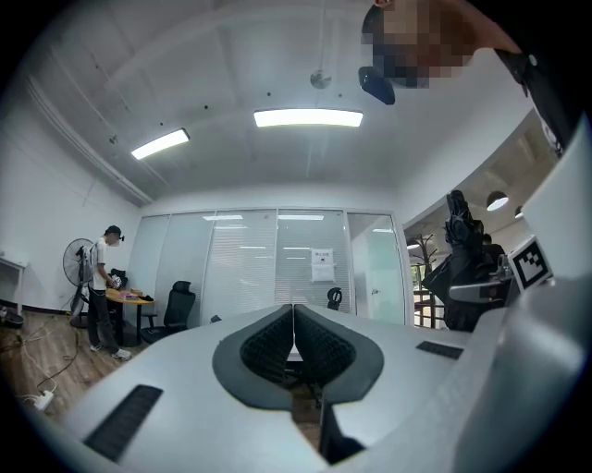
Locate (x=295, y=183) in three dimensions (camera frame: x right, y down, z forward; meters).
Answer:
(0.020, -0.922, 2.297)

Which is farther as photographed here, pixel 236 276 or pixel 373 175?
pixel 373 175

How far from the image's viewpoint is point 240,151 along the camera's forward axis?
2.34m

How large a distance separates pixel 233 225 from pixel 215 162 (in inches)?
63.95

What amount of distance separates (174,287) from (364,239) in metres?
2.88

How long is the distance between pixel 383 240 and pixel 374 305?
1010 millimetres

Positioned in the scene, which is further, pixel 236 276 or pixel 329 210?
pixel 329 210

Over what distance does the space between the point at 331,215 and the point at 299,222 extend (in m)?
0.52

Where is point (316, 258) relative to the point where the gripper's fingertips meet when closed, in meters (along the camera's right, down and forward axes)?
(0.303, 0.239, 1.797)

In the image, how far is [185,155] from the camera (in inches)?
87.06

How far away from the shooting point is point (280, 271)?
1.86 m

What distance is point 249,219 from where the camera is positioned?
6.914ft

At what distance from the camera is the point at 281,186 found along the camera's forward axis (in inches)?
89.93

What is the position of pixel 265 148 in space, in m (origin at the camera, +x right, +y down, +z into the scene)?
(-0.541, -1.647, 2.301)

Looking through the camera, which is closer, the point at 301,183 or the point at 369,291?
the point at 369,291

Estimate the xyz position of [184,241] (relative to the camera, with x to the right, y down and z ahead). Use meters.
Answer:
(-1.840, 0.074, 1.997)

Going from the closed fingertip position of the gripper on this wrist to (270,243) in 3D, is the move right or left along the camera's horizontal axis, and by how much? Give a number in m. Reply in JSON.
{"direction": "left", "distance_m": 0.349}

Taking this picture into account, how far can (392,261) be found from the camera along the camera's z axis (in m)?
1.92

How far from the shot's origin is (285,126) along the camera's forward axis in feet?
6.24

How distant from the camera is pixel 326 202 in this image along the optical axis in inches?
85.72

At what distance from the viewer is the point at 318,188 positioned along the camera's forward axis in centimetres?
225.9

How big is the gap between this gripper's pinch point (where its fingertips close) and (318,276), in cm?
181.4

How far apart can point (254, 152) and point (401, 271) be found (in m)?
3.29

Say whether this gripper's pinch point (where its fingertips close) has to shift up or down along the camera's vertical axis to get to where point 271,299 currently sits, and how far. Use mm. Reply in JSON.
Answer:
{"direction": "down", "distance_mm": 775}

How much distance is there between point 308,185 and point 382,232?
1.46 m
